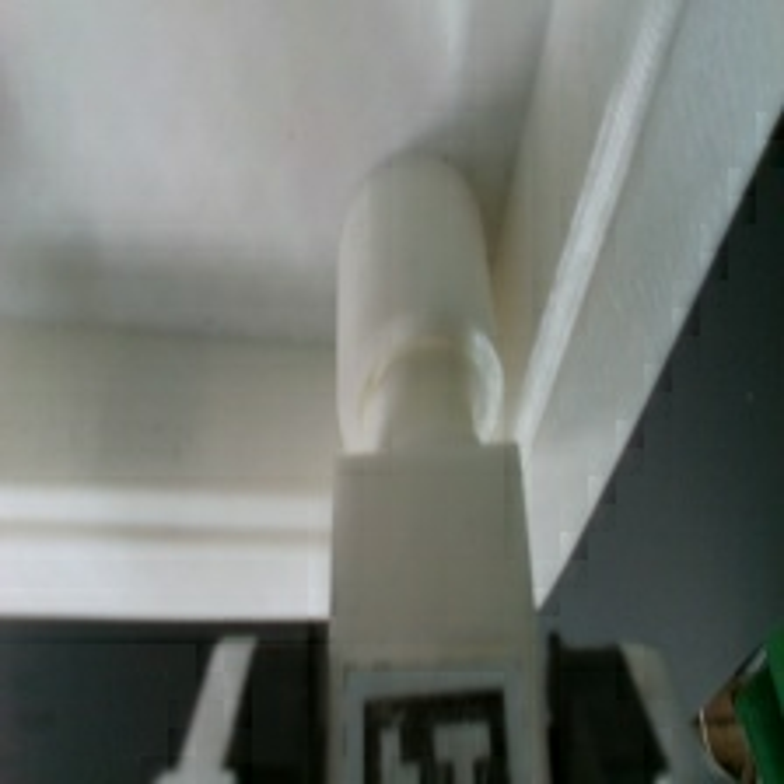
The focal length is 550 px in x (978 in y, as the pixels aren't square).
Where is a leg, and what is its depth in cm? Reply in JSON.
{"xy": [439, 386], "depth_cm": 8.6}
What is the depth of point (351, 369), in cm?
10.6
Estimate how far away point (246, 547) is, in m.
0.126
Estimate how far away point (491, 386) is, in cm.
10.7
